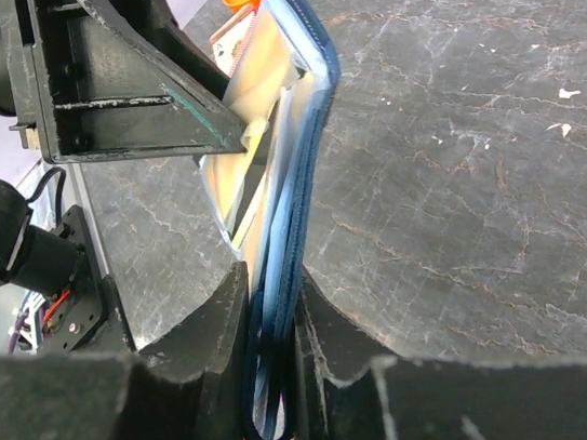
Checking point (1, 333) against point (35, 31), the one with less depth is point (35, 31).
The camera sees point (137, 208) at a depth of 49.4 centimeters.
The estimated depth of point (574, 198) from the camera is 25.1 centimeters.
The actual distance between point (4, 295) and point (1, 333) is close to 5.9 centimeters.
Point (4, 295) appears at a camera distance of 58.4 centimeters.
